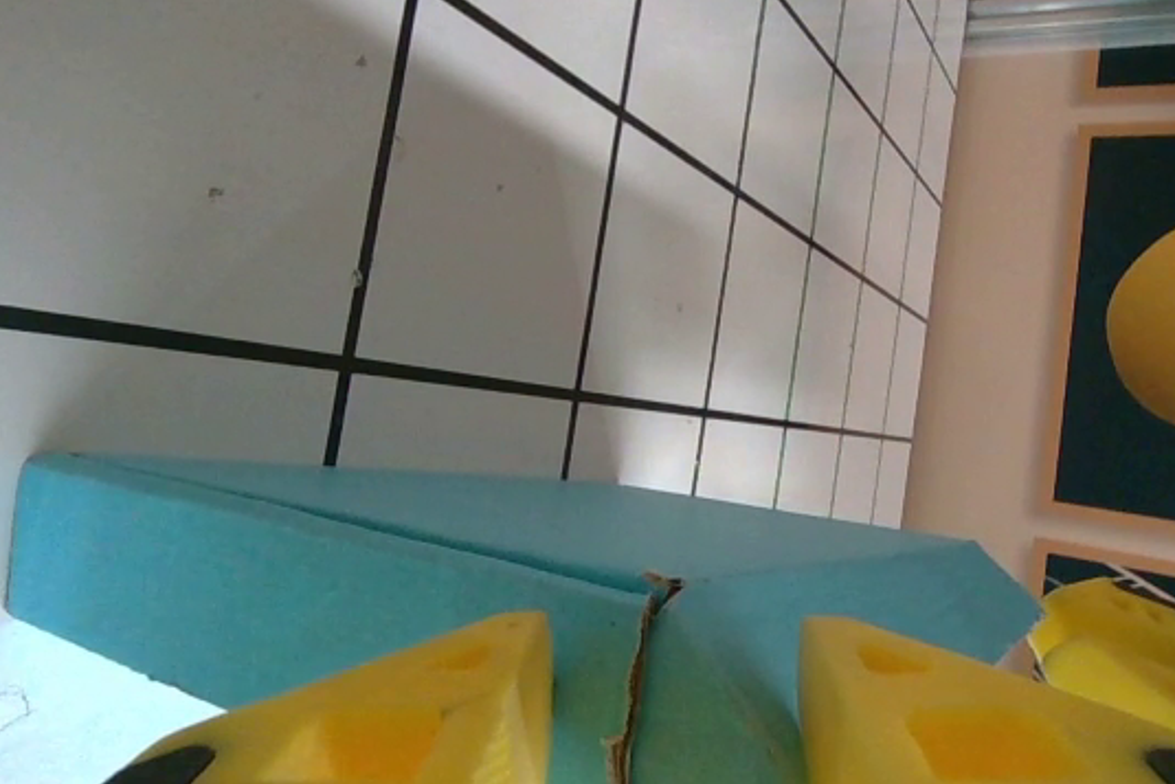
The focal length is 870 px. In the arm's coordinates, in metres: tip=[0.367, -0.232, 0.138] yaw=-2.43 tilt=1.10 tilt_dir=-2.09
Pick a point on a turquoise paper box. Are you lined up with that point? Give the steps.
Turquoise paper box: at (242, 583)
Spot straight below the gripper: (631, 642)
Gap right in the picture ≈ -0.003 m
Gap up in the picture ≈ -0.007 m, ignoring height (the point only appears above the landing spot because of the viewpoint)
Picture right, in the arm's axes = (cos(yaw), sin(yaw)) = (cos(-2.43), sin(-2.43)) = (-0.757, -0.653)
Picture up, in the arm's axes = (-sin(yaw), cos(yaw)) = (0.653, -0.757)
Move = gap right × picture right + gap up × picture up = -0.003 × (-0.757, -0.653) + (-0.007) × (0.653, -0.757) = (-0.002, 0.007) m
Target = tip + move = (0.367, -0.232) + (-0.002, 0.007) = (0.365, -0.225) m
Length of the move = √((-0.002)² + 0.007²) = 0.007 m
Lined up (within 0.02 m)? 0.007 < 0.02, so yes
